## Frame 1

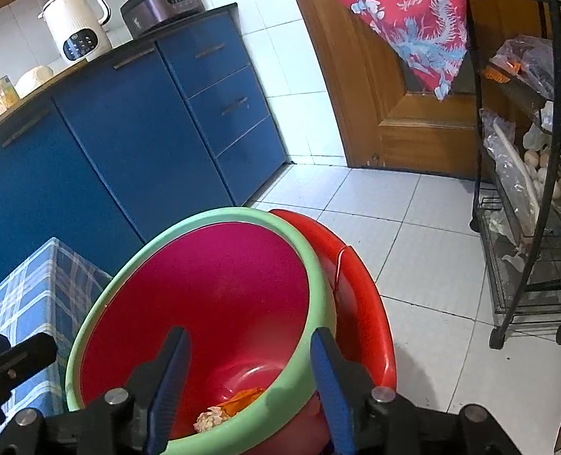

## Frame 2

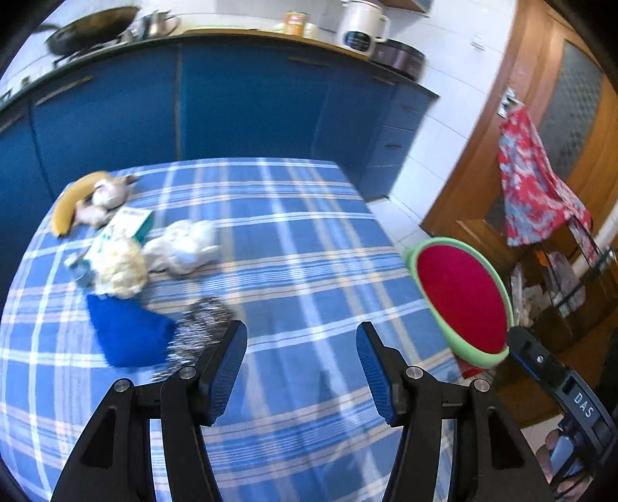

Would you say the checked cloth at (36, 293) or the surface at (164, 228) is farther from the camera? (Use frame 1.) surface at (164, 228)
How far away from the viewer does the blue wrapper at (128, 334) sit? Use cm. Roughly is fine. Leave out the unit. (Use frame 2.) 14
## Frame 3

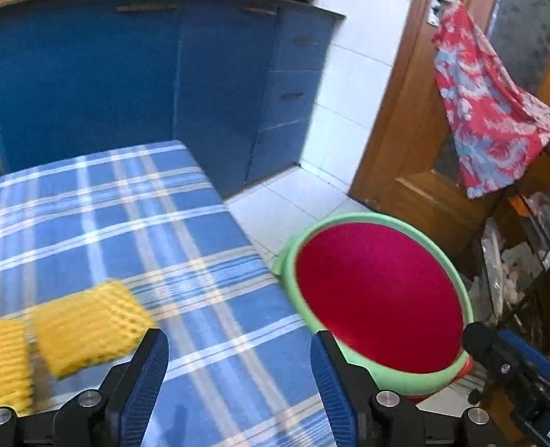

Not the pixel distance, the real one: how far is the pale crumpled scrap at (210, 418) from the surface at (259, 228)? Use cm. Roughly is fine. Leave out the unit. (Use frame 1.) 26
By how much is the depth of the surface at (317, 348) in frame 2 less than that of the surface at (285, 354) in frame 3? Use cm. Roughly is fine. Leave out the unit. 3
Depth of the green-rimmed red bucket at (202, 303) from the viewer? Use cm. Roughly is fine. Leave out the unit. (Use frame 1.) 37
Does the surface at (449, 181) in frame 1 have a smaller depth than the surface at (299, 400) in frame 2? no
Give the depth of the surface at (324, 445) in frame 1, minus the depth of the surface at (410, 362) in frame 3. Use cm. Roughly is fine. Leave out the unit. -11
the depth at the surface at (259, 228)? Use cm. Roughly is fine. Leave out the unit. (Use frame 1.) 30
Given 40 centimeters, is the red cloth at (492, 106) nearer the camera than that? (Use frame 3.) no
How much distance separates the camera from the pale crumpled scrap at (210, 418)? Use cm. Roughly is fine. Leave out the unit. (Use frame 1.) 35
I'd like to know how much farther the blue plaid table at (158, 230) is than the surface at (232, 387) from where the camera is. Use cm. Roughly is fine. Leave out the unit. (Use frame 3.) 10
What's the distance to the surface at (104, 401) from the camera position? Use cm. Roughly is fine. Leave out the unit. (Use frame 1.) 6
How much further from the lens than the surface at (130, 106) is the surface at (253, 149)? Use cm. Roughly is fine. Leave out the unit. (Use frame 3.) 53
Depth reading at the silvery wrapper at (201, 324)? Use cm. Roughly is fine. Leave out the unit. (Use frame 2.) 15
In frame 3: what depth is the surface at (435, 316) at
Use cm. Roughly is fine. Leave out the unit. 39
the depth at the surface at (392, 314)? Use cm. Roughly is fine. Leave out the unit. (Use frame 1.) 76
